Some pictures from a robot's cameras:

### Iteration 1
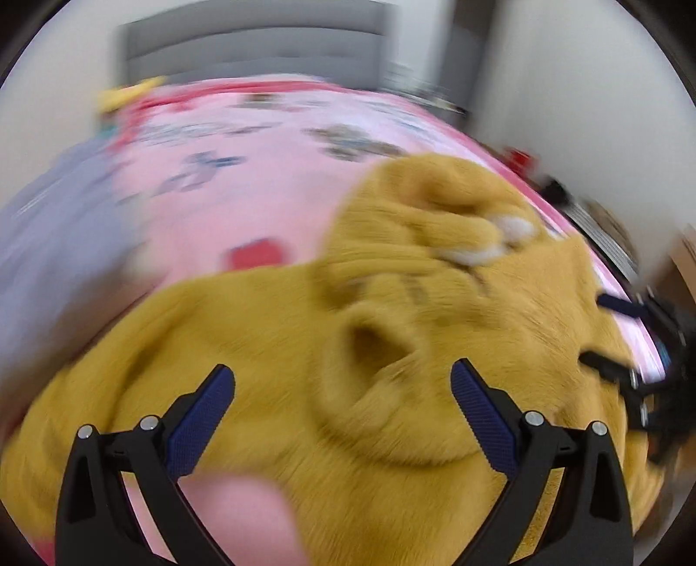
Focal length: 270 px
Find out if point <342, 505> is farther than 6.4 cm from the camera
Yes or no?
Yes.


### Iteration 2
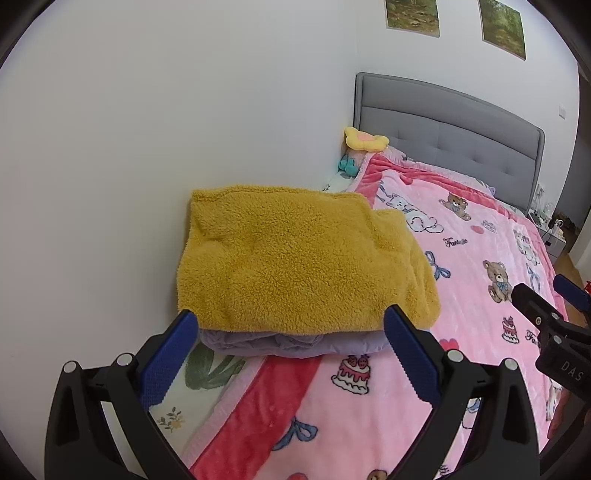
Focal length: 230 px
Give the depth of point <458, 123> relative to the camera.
110.7 cm.

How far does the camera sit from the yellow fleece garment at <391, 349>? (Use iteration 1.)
19.2 cm.

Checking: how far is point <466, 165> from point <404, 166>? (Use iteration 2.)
51.7 cm.

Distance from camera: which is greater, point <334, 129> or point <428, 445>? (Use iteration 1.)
Point <334, 129>.

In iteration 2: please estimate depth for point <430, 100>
113.7 cm.

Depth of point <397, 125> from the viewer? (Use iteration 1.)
66.2 cm.

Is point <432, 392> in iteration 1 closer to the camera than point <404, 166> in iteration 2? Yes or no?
Yes.

